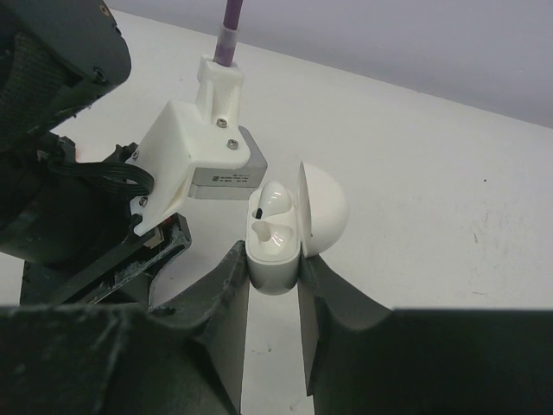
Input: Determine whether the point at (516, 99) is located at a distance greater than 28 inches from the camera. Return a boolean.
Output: False
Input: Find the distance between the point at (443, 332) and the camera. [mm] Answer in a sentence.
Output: The distance from the camera to the point at (443, 332) is 33 millimeters.
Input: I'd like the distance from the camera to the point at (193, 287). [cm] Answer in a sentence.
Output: From where the picture was taken, the point at (193, 287) is about 9.3 centimeters away.
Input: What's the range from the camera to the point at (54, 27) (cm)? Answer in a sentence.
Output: The depth of the point at (54, 27) is 9.7 centimeters.
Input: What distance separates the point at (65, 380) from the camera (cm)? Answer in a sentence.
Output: Measured from the camera, the point at (65, 380) is 3.0 centimeters away.
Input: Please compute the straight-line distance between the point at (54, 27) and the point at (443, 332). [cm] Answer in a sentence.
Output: The vector from the point at (54, 27) to the point at (443, 332) has a length of 12.2 centimeters.
